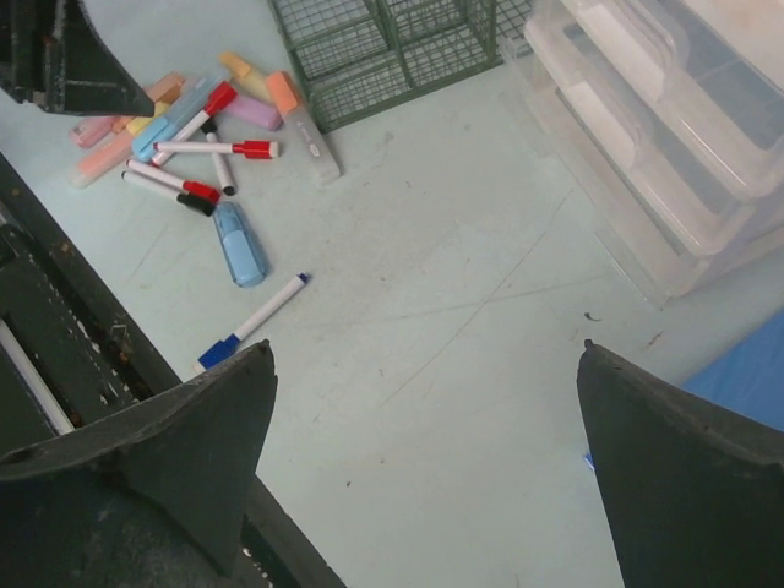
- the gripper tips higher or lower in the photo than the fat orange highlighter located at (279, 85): Lower
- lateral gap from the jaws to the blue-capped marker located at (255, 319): Left 137 mm
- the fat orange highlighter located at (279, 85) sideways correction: Left 133 mm
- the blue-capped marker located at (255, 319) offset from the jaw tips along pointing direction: 166 mm
